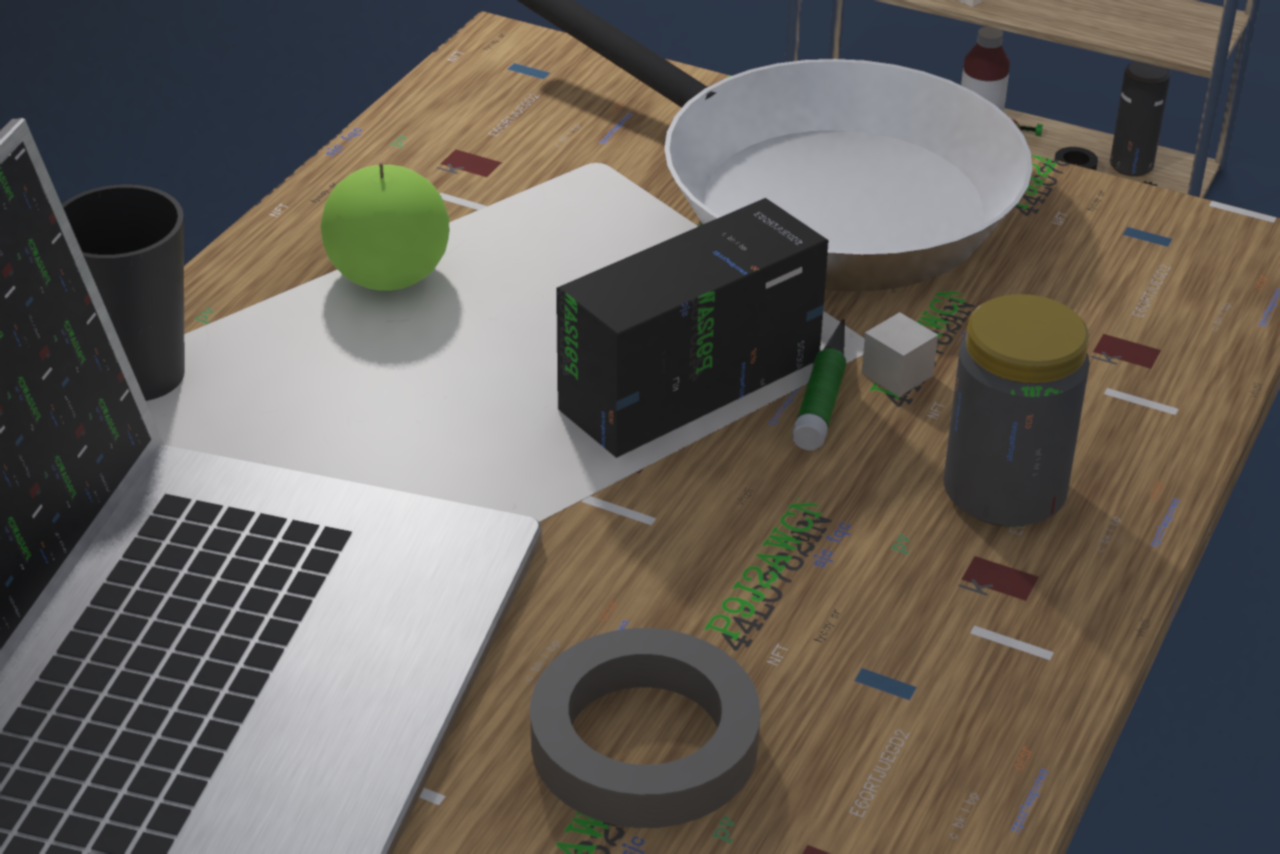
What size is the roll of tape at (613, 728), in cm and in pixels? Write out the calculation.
Actual span ≈ 11.2 cm
Opposite edges: (530, 728), (759, 728)
Span in pixels = 759 − 530 = 229 px
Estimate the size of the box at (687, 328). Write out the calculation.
Actual span ≈ 17.3 cm
Opposite edges: (557, 385), (826, 268)
Span in pixels = √((826 − 557)² + (385 − 268)²) = 293 px
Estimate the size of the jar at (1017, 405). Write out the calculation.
Actual span ≈ 12.8 cm
Opposite edges: (1000, 525), (1033, 295)
Span in pixels = √((1033 − 1000)² + (525 − 295)²) = 232 px
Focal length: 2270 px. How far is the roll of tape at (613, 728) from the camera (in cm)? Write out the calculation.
Depth = focal length × actual span ÷ span in pixels = 2270 × 11.2 ÷ 229 = 111.0 cm
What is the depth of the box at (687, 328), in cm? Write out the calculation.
Depth = focal length × actual span ÷ span in pixels = 2270 × 17.3 ÷ 293 = 134.0 cm
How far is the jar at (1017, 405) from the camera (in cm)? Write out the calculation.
Depth = focal length × actual span ÷ span in pixels = 2270 × 12.8 ÷ 232 = 125.2 cm
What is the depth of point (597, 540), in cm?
125.5
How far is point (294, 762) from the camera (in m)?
1.11
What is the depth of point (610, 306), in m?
1.27
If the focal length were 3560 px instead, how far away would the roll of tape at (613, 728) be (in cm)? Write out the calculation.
Depth = focal length × actual span ÷ span in pixels = 3560 × 11.2 ÷ 229 = 174.1 cm
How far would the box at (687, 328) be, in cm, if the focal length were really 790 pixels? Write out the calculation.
Depth = focal length × actual span ÷ span in pixels = 790 × 17.3 ÷ 293 = 46.6 cm
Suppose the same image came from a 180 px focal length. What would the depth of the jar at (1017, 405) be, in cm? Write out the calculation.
Depth = focal length × actual span ÷ span in pixels = 180 × 12.8 ÷ 232 = 9.9 cm
